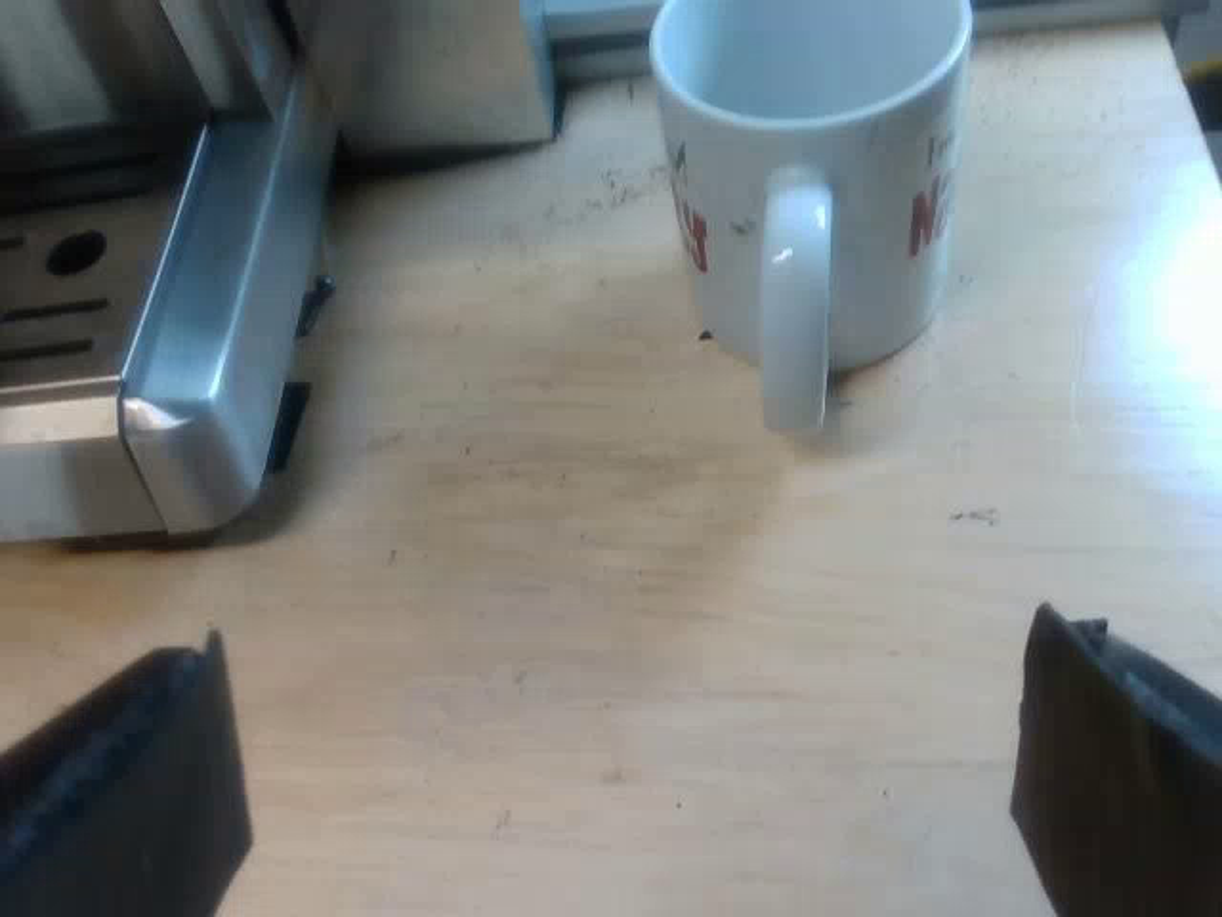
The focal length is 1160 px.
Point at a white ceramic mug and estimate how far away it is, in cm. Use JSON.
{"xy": [760, 167], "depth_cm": 28.8}
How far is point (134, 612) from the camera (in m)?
0.344
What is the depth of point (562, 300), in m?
0.390
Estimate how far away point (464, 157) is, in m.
0.438
